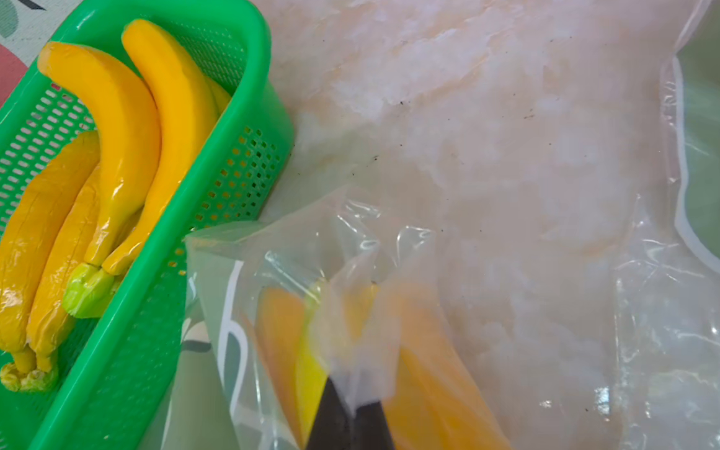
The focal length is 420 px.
Question: Ranking the spot at pixel (175, 271) and the spot at pixel (27, 117) by distance from the camera, which comes out farther?
A: the spot at pixel (27, 117)
B: the spot at pixel (175, 271)
Answer: A

Question: Tell me how far into the scene the spot at pixel (367, 144) sits, measured from the camera.
A: 14.1 cm
B: 64.6 cm
C: 6.6 cm
D: 30.2 cm
Answer: D

Question: what is distance of the spot at pixel (61, 36) to the camera
A: 59.4 cm
B: 34.0 cm
Answer: B

Question: How long would a straight line from the spot at pixel (27, 117) to the spot at pixel (61, 36) be?
A: 7.2 cm
B: 13.3 cm
Answer: A

